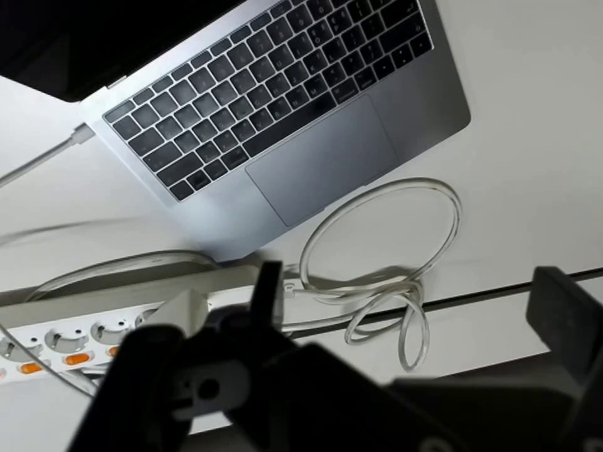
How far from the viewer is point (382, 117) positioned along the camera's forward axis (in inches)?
17.58

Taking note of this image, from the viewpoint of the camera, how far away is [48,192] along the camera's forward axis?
0.424 metres

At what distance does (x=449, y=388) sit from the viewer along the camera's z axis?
94mm

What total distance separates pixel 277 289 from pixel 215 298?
35.1 cm

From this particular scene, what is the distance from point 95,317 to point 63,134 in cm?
18.1

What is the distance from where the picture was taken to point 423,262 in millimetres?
572

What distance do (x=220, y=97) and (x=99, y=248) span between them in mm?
197

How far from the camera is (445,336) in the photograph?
2.204 ft

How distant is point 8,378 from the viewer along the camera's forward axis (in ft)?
1.571

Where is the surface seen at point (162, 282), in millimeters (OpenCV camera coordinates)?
(-146, 59, 495)

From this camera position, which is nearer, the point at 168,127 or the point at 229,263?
the point at 168,127

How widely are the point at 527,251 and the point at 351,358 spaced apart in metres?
0.282

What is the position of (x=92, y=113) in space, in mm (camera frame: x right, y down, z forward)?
(-171, -92, 387)

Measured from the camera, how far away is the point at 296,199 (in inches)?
18.76

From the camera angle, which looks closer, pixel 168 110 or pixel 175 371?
pixel 175 371

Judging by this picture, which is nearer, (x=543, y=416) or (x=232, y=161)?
(x=543, y=416)

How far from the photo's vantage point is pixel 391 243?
54.4 centimetres

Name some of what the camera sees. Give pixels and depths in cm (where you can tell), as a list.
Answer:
- looped white cable (380,292)
- dark screen (63,44): 35.7 cm
- charging cable (9,177)
